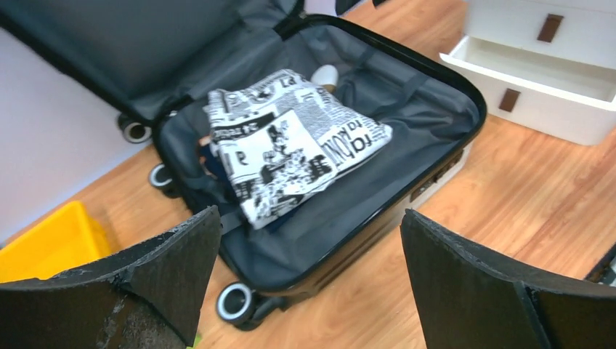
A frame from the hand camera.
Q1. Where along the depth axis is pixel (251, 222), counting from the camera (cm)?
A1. 41.5 centimeters

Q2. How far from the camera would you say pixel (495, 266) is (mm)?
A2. 81 millimeters

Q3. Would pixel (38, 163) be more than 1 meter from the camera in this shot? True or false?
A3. false

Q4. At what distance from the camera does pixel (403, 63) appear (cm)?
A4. 51.0 centimeters

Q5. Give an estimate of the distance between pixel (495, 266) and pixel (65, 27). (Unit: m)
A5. 0.577 meters

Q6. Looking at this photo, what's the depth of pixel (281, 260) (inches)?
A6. 17.5 inches

